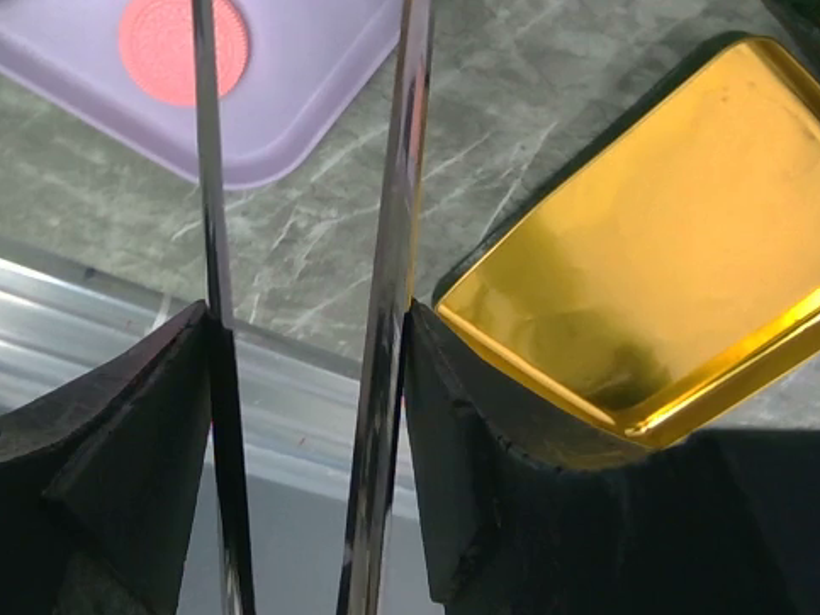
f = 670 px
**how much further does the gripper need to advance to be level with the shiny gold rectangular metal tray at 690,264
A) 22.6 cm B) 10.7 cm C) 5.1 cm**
B

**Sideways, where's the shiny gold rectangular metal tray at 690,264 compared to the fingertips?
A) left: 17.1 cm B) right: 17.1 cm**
B

